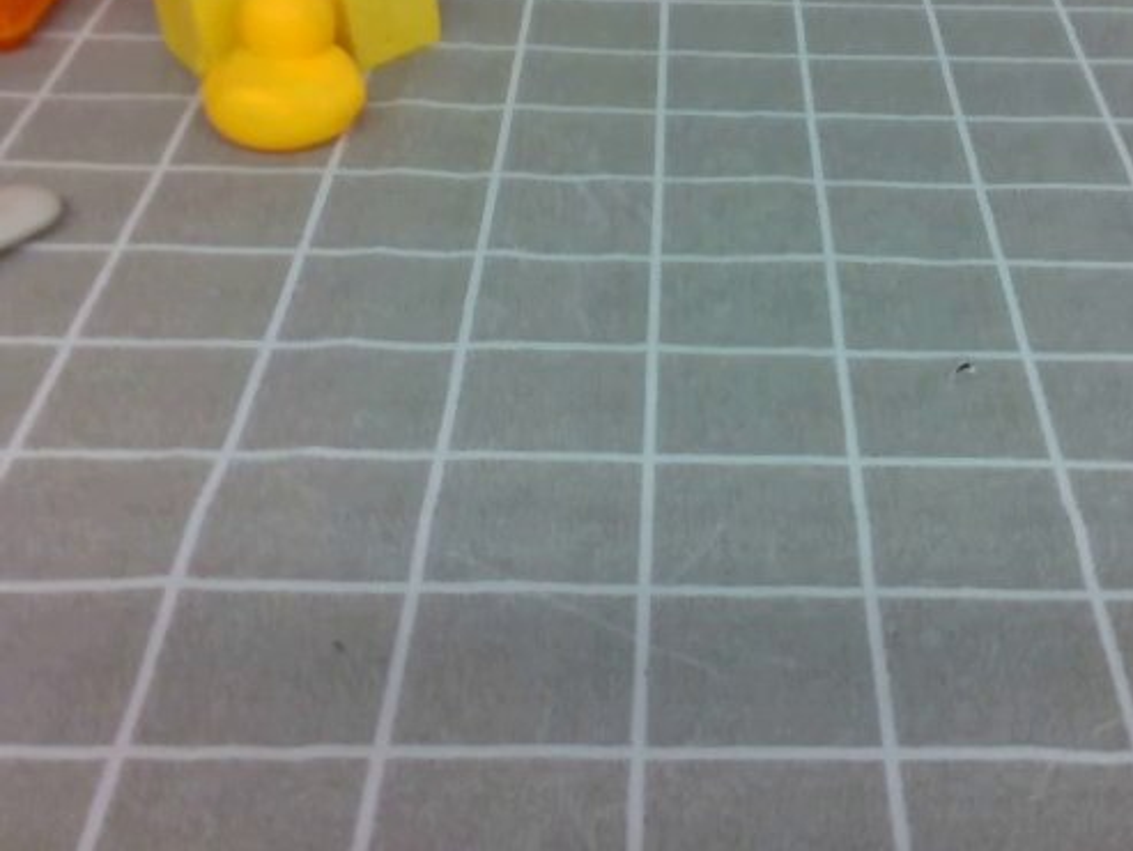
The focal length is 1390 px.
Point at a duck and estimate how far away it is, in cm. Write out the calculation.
Pixel: (288, 90)
Endpoints: (203, 95), (335, 41)
Size in the image = √((335 − 203)² + (95 − 41)²) = 143 px
True size ≈ 4.1 cm
Distance = focal length × true size / size in the image = 1390 × 4.1 / 143 = 39.9 cm
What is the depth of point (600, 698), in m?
0.28
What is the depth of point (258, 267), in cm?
37.9
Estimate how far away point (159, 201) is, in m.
0.40
